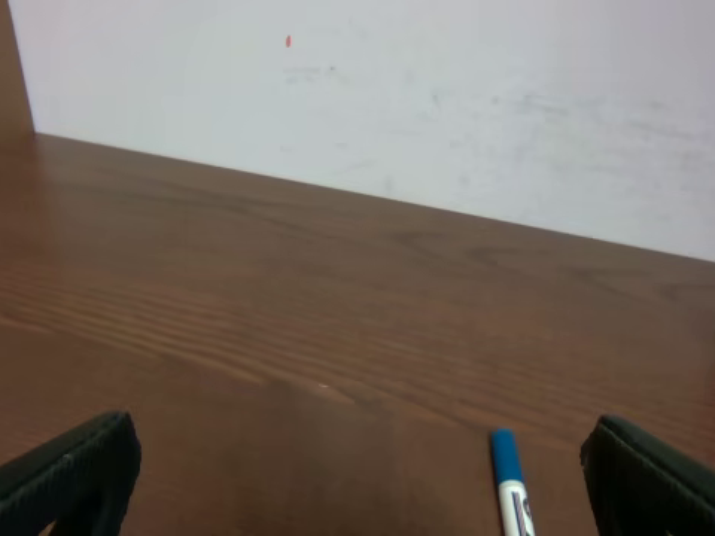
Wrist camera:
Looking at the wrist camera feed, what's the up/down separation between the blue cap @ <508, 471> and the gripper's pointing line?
15.4 cm down
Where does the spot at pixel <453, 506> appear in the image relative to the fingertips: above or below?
below
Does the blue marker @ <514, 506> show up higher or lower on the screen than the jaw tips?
lower
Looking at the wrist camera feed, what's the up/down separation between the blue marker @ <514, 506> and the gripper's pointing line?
15.5 cm down
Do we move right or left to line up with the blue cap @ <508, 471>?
right
